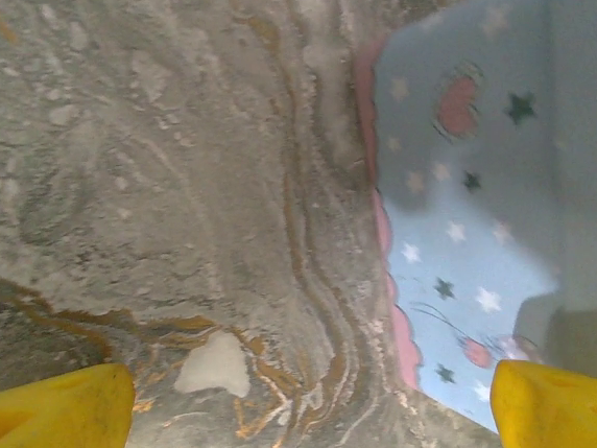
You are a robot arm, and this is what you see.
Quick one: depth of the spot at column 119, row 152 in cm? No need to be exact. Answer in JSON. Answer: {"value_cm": 9}
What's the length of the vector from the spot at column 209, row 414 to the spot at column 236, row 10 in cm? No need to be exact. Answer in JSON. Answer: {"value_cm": 11}
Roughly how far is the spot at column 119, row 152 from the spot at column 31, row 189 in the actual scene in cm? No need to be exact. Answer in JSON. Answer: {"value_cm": 2}
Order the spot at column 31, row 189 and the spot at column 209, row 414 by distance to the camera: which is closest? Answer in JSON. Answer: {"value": "spot at column 31, row 189"}
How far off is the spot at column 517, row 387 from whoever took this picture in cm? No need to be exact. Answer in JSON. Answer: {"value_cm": 8}
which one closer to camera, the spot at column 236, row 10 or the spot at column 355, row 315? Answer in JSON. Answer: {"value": "spot at column 236, row 10"}
